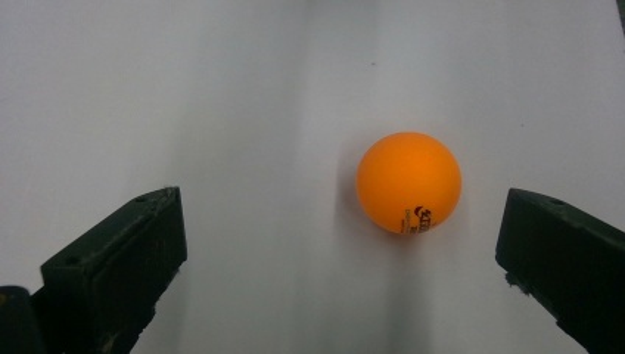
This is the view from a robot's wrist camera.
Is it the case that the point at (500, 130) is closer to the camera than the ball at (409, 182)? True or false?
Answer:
False
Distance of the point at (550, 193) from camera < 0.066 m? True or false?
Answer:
False
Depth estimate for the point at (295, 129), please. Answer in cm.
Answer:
16.5 cm
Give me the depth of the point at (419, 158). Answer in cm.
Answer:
11.5 cm
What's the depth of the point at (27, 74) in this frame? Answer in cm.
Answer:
20.2 cm
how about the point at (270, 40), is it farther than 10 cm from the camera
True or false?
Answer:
True
